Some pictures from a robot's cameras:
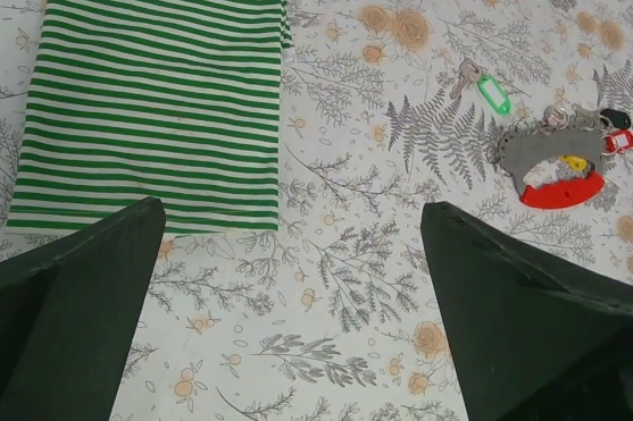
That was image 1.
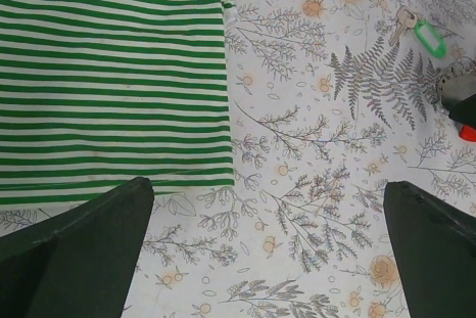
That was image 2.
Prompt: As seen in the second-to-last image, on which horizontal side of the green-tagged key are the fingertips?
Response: Left.

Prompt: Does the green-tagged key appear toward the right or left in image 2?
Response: Right.

